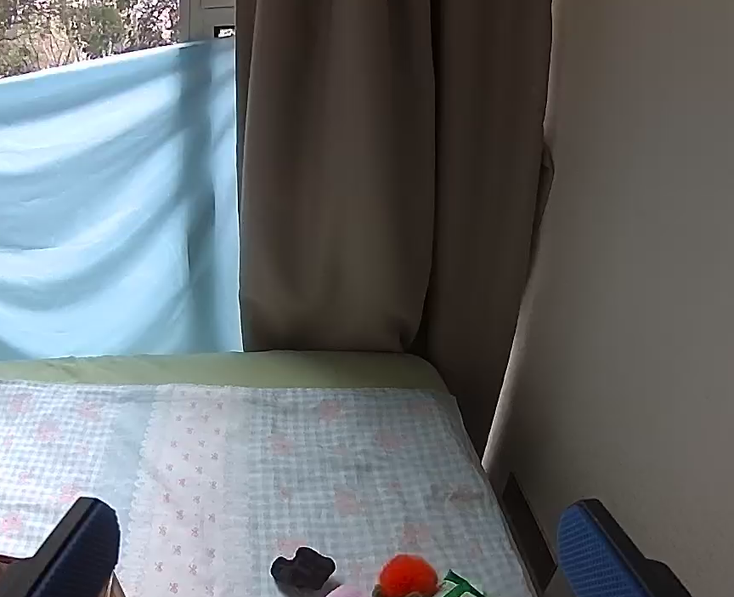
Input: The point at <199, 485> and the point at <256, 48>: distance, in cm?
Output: Approx. 70.7 cm.
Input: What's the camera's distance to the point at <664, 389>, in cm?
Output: Approx. 59.3 cm.
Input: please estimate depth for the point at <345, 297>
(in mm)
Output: Approx. 1007 mm.
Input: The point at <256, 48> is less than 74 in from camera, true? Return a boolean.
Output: True
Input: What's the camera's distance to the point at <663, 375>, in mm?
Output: Approx. 598 mm.
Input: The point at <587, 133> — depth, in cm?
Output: Approx. 76.5 cm.
